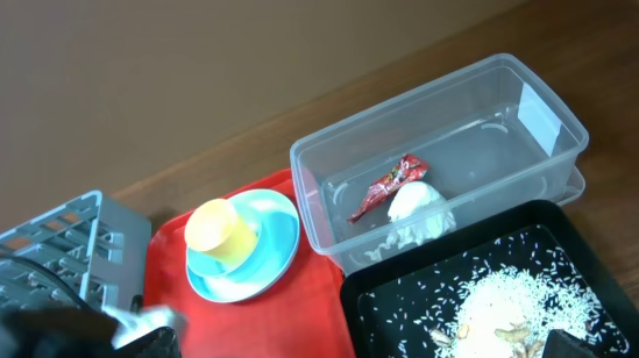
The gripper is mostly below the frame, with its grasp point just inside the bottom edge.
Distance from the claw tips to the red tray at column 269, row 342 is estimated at 41.6 centimetres.
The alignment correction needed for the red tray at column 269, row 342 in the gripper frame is 11.6 centimetres left and 27.8 centimetres down.
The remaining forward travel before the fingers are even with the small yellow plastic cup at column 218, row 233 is 34.3 centimetres.
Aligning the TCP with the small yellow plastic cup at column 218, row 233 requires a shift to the left.
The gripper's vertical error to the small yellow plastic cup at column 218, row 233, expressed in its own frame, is 15.3 centimetres down.
